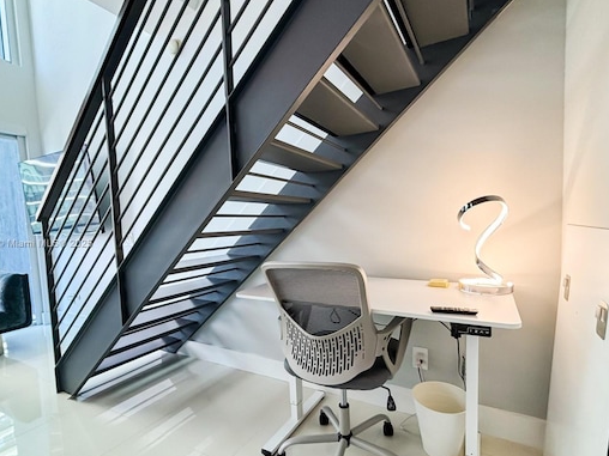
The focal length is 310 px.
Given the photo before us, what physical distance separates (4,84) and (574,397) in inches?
230

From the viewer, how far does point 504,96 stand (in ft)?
4.95

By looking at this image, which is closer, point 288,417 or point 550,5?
point 550,5

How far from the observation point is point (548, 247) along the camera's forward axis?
56.7 inches

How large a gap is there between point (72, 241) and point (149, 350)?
197 cm

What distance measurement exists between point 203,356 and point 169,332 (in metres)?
0.44

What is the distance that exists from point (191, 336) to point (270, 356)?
810 mm

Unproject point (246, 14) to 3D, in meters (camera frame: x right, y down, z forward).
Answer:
(-0.41, -1.54, 2.40)

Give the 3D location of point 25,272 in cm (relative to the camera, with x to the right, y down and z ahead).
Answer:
(-347, 57, 413)

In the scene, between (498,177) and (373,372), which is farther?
(498,177)

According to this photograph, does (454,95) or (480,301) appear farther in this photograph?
(454,95)

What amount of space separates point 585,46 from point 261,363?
2515 mm

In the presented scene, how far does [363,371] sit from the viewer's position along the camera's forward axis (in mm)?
1257

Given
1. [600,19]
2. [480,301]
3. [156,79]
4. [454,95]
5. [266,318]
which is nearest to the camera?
[600,19]

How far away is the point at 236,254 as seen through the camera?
225 cm

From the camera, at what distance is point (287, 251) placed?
222 cm

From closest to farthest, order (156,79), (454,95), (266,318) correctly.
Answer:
(454,95), (266,318), (156,79)

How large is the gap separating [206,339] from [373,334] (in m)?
1.93

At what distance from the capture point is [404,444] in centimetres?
155

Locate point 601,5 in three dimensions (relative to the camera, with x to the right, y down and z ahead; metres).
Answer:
(0.94, -0.70, 0.98)

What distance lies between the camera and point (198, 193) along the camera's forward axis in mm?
1483

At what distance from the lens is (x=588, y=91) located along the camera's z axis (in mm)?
1088

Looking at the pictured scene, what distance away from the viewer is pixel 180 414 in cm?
193
